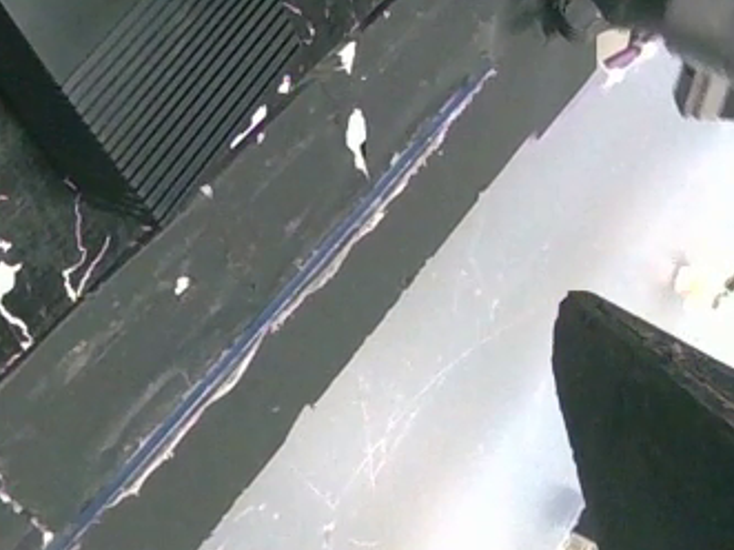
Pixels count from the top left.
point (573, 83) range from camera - 480 mm
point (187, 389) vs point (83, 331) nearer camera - Point (83, 331)
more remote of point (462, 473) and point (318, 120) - Point (462, 473)
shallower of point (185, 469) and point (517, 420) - Point (185, 469)
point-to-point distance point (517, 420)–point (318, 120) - 301 mm
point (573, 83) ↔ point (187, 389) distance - 268 mm
